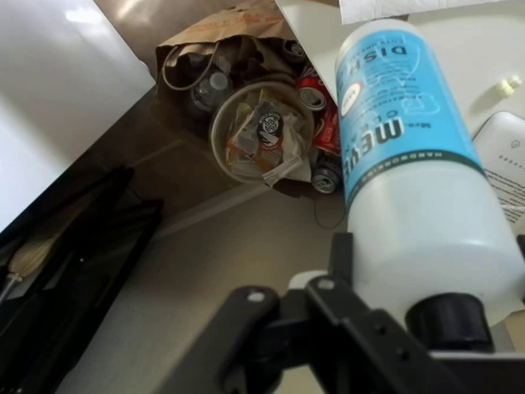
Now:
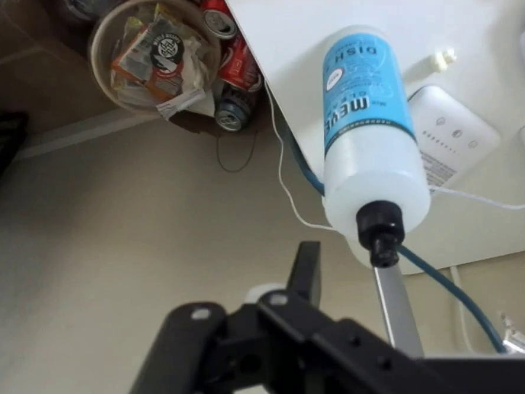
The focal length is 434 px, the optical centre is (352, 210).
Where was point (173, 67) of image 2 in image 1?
[275, 140]
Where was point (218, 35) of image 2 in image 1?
[311, 108]
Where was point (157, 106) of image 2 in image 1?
[263, 175]
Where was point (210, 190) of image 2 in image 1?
[310, 249]
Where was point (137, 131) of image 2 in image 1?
[247, 205]
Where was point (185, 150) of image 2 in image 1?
[288, 216]
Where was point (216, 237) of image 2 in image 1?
hidden
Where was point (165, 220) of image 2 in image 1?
[272, 279]
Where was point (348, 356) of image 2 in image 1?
on the gripper
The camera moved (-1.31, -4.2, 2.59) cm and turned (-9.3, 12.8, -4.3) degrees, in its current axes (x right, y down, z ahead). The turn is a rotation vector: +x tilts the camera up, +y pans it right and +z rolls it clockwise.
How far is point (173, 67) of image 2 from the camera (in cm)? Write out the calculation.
In image 1: (275, 140)
Lens distortion: small
With the camera's turn undone = (275, 140) rotated by (9.3, -12.8, 4.3) degrees = (172, 47)
Disparity in y = 47 - 67 = -20 px
Pixels from centre = 47 - 210 = -163 px
Depth = (focal length × move down - pixels from centre × move ahead) / disparity = (434 × (-4.2) - (-163) × 2.59) / (-20) = (-1822.8 - (-422.17)) / (-20) = -1400.63 / (-20) = 70.0 cm
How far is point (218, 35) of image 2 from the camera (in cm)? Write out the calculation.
In image 1: (311, 108)
Lens distortion: small
With the camera's turn undone = (311, 108) rotated by (9.3, -12.8, 4.3) degrees = (216, 16)
Disparity in y = 16 - 35 = -19 px
Pixels from centre = 16 - 210 = -194 px
Depth = (focal length × move down - pixels from centre × move ahead) / disparity = (434 × (-4.2) - (-194) × 2.59) / (-19) = (-1822.8 - (-502.46)) / (-19) = -1320.34 / (-19) = 69.5 cm
